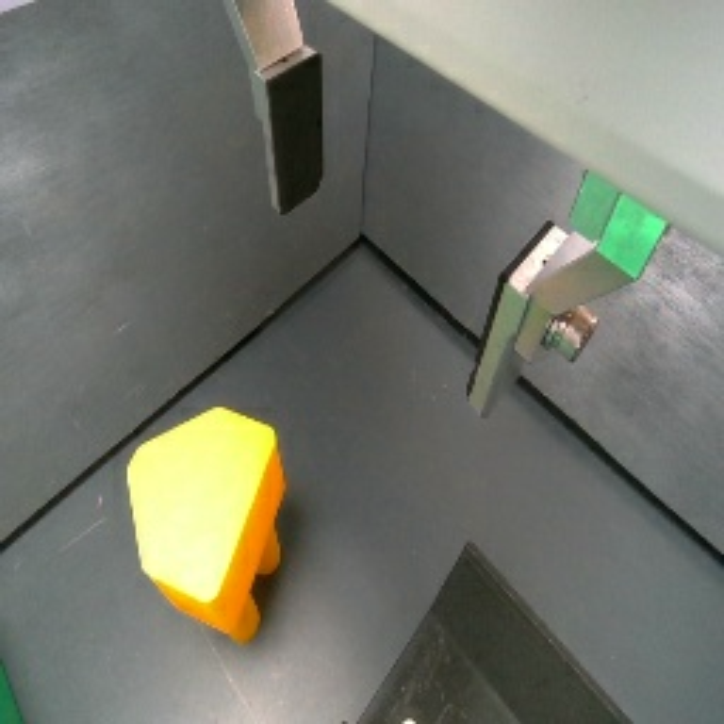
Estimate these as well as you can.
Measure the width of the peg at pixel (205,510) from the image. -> Probably around 6.5 cm.
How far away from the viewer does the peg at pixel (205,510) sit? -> About 18.9 cm from the camera.
